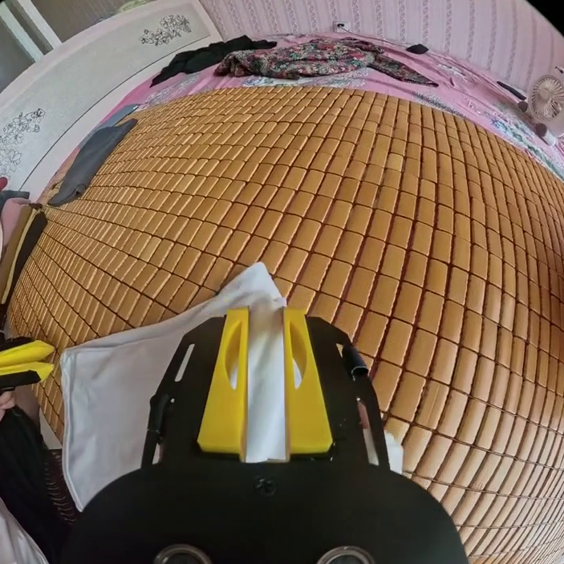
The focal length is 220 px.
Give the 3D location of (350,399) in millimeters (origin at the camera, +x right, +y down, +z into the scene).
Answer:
(23, 38, 66)

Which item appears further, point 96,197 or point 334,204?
point 96,197

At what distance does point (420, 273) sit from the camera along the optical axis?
182mm

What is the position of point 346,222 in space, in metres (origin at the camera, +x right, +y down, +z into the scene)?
(0.064, -0.060, 0.219)

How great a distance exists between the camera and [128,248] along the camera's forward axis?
0.845 feet

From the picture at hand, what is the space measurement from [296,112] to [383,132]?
0.489 ft

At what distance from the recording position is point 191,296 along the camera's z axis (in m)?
0.211

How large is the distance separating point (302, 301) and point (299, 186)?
14.0 cm

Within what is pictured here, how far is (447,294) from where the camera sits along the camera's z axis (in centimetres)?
17.1

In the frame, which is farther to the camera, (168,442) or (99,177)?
(99,177)

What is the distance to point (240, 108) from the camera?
37.3 centimetres

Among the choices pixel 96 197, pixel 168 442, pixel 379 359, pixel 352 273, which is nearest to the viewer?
pixel 168 442

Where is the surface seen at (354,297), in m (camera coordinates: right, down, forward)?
(0.061, 0.012, 0.184)

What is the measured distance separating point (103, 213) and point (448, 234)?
49.7 centimetres

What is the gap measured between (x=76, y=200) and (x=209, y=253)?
45.7cm

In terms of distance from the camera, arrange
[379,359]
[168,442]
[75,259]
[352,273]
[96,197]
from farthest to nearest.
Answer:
[96,197]
[75,259]
[352,273]
[379,359]
[168,442]

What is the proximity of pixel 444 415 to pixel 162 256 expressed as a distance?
31.7cm

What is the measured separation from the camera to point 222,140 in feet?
1.047

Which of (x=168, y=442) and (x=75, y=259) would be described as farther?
(x=75, y=259)

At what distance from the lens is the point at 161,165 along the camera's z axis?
324 millimetres

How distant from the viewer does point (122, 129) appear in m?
0.464

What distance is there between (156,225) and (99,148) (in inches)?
19.06

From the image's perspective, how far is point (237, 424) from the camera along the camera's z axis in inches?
2.27
